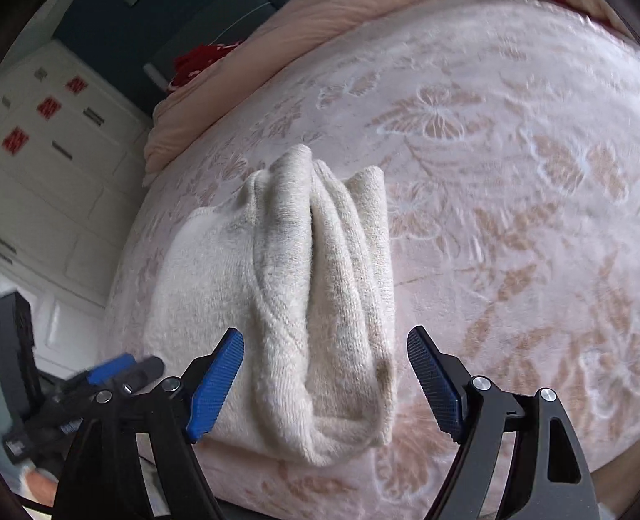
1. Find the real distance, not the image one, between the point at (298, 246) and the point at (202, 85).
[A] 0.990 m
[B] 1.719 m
A
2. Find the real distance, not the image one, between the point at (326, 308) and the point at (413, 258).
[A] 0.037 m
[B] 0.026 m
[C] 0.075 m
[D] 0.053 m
C
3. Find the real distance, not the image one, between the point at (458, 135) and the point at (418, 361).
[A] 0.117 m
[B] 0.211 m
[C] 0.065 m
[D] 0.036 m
B
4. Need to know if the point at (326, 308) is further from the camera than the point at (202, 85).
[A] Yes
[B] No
B
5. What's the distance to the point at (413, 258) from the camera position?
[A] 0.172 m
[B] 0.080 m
A
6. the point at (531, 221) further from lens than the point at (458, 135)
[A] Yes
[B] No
B
